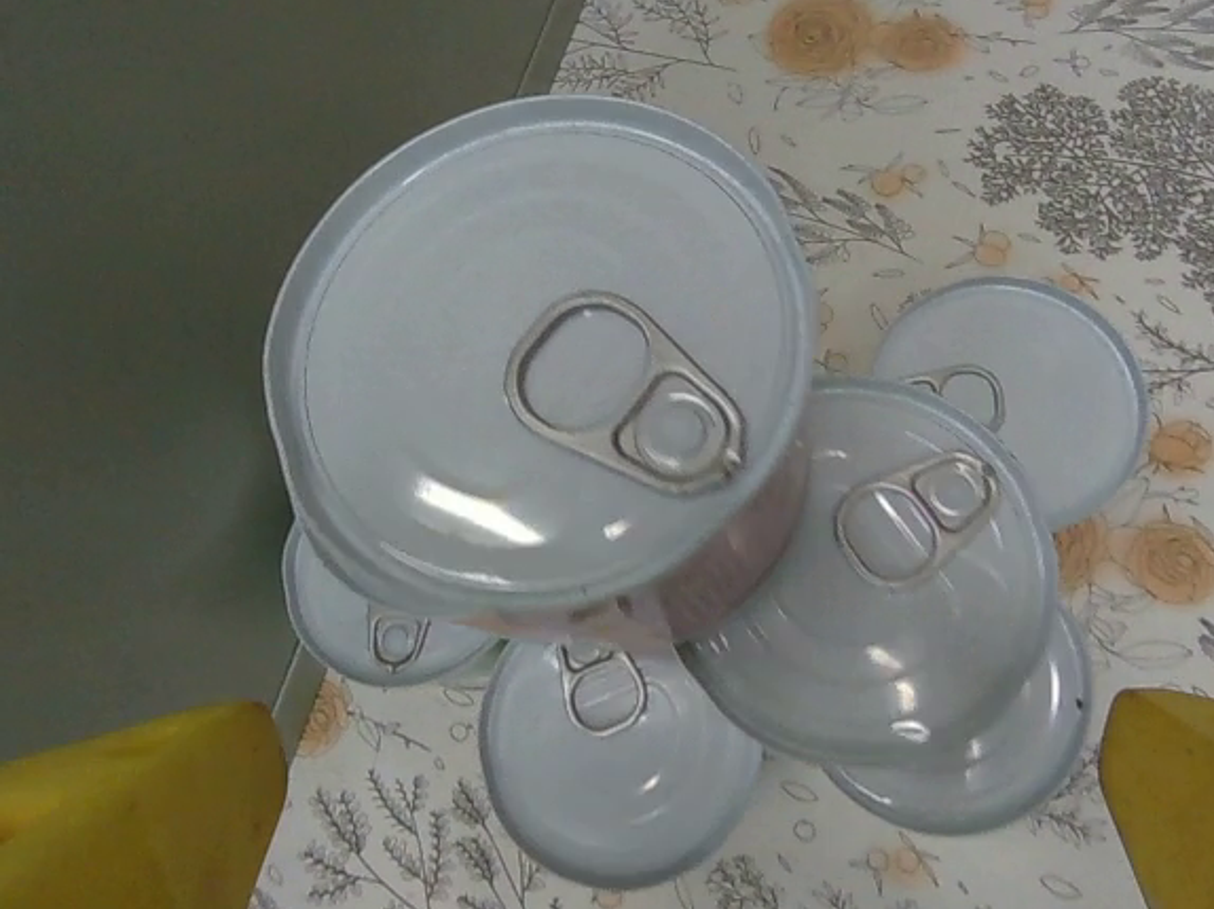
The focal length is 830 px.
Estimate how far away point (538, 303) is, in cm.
11.1
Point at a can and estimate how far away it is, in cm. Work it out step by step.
Location: (542, 332)
Endpoints: (268, 341), (807, 390)
Span in the image = √((807 − 268)² + (390 − 341)²) = 541 px
True span ≈ 7.4 cm
Distance from the camera = focal length × true span ÷ span in the image = 830 × 7.4 ÷ 541 = 11.4 cm
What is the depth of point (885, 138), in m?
0.325
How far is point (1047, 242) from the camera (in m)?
0.303
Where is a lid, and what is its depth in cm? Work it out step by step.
Location: (1018, 354)
Endpoints: (930, 296), (1132, 469)
Span in the image = √((1132 − 930)² + (469 − 296)²) = 266 px
True span ≈ 7.1 cm
Distance from the camera = focal length × true span ÷ span in the image = 830 × 7.1 ÷ 266 = 22.2 cm
